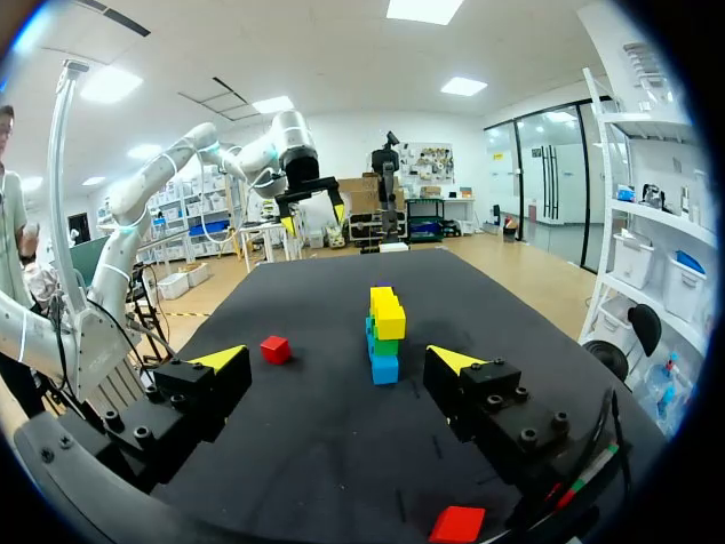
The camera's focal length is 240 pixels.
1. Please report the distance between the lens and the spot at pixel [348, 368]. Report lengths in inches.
Approximately 12.3 inches.
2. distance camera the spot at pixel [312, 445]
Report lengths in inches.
Approximately 7.6 inches.
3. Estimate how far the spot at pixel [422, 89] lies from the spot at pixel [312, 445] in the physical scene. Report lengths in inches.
Approximately 169.4 inches.
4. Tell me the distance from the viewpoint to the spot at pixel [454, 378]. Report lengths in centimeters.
Approximately 7.8 centimeters.
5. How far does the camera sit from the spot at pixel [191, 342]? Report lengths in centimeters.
Approximately 35.5 centimeters.
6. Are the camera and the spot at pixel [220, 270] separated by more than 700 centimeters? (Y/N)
N.
